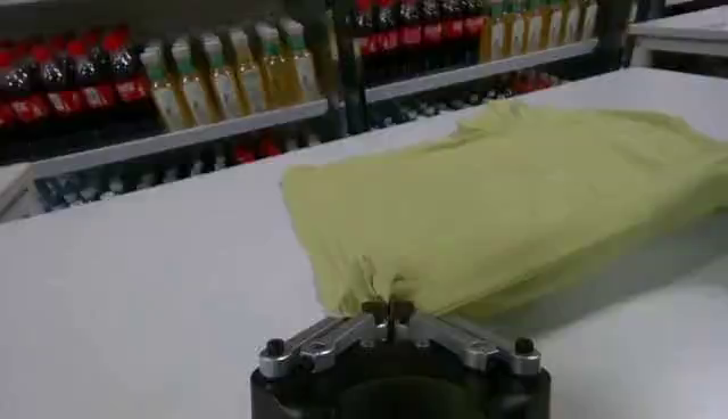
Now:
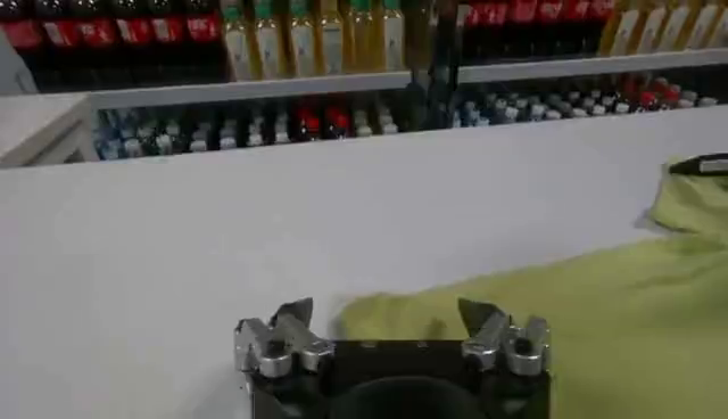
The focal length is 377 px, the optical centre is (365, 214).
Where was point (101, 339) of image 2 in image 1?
[90, 322]
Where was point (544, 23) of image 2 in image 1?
[431, 43]
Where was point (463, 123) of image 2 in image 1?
hidden
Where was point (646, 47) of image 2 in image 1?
[517, 50]
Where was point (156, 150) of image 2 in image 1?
hidden
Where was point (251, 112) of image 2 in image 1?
[190, 158]
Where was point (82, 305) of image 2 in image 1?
[69, 306]
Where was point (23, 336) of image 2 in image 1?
[26, 333]
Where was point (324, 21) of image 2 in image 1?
[242, 68]
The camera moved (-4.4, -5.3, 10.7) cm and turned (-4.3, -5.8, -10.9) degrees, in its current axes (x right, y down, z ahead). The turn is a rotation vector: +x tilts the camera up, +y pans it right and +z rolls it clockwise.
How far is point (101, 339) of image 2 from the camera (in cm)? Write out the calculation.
Same point in image 1: (90, 322)
Lens distortion: small
Without the rotation = (90, 322) rotated by (4.3, 5.8, 10.9) degrees = (136, 240)
Parallax in y = 240 - 339 = -99 px
Pixels from centre = 240 - 214 = 26 px
Depth = (focal length * move down - pixels from centre * move ahead) / parallax = (377 * (-5.3) - 26 * 10.7) / (-99) = (-1998.1 - 278.2) / (-99) = -2276.3 / (-99) = 23.0 cm
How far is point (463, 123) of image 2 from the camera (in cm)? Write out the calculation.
Same point in image 1: hidden, so can't triangulate
Estimated depth: about 109.2 cm
